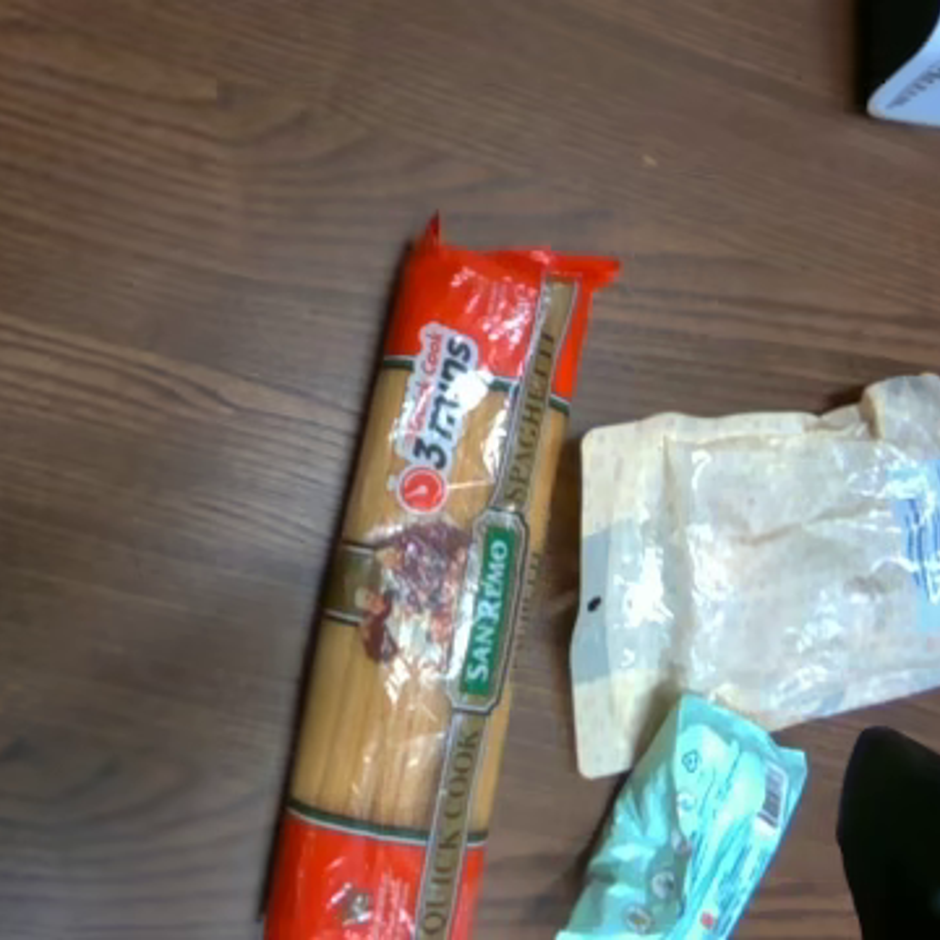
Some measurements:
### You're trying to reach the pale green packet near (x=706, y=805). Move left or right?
Right

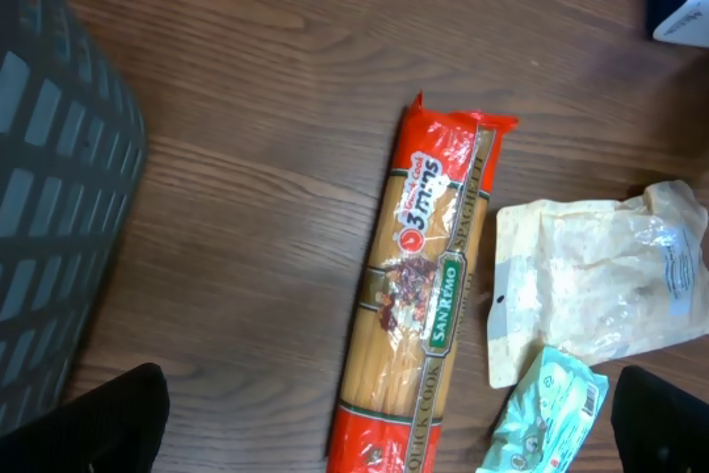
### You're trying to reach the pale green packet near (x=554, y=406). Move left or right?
Right

